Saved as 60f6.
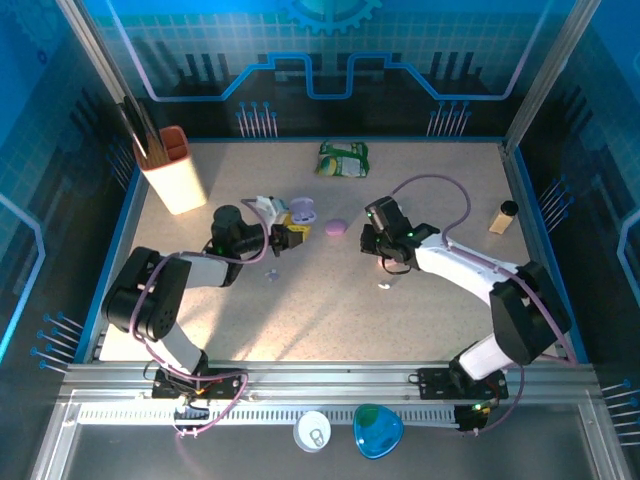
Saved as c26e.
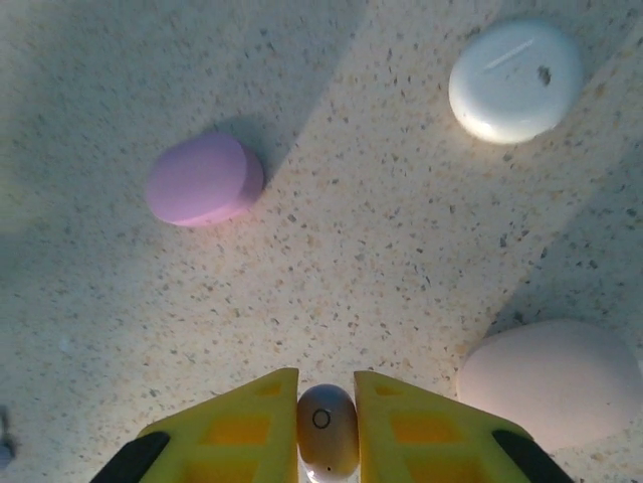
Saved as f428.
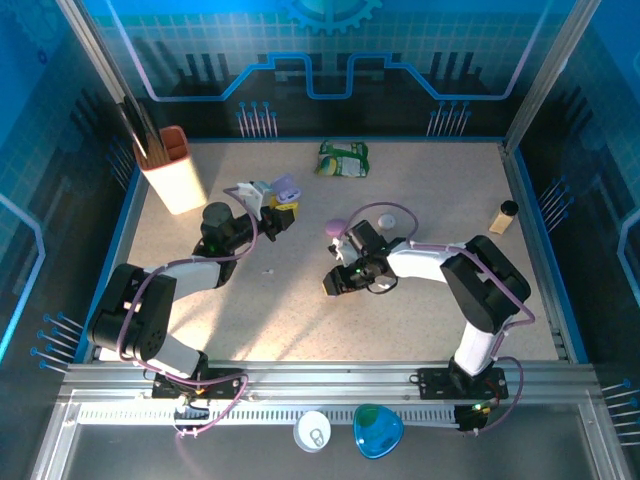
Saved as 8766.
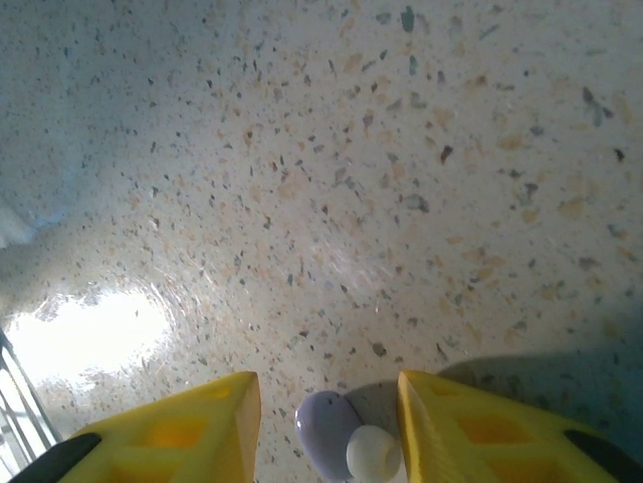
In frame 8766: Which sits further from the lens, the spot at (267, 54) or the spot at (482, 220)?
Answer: the spot at (267, 54)
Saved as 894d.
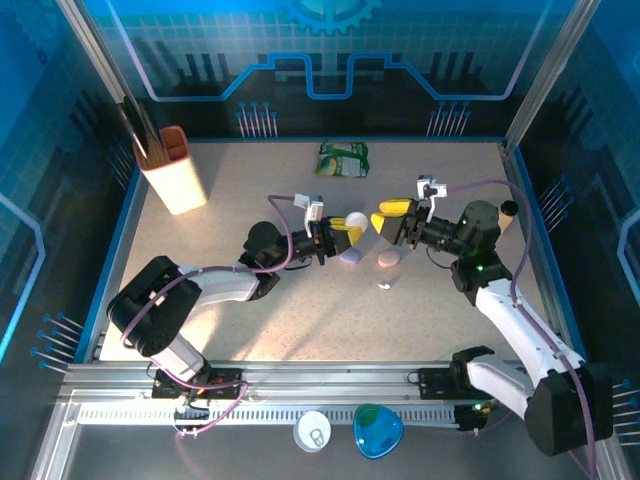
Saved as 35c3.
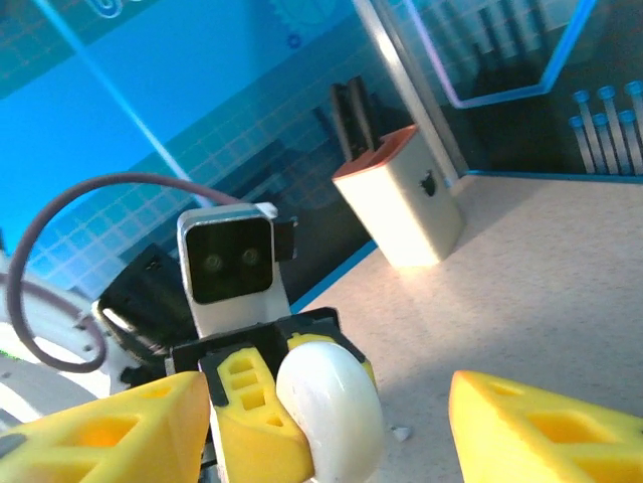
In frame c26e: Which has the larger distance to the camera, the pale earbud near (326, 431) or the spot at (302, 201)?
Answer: the spot at (302, 201)
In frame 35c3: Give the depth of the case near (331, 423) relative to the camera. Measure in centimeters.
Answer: approximately 12.1 cm
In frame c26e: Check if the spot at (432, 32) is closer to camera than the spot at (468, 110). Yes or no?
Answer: no
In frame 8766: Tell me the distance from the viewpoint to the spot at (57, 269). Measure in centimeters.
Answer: approximately 19.6 cm
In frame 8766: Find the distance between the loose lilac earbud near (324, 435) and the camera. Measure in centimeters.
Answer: approximately 9.7 cm
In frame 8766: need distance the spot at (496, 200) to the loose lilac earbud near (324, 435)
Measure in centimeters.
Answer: approximately 6.8 cm
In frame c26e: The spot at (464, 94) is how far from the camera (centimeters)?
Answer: approximately 15.9 cm
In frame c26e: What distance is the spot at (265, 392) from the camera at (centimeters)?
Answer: approximately 7.9 cm
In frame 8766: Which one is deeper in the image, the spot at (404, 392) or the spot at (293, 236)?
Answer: the spot at (293, 236)
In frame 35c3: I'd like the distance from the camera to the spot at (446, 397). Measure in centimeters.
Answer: approximately 44.2 cm
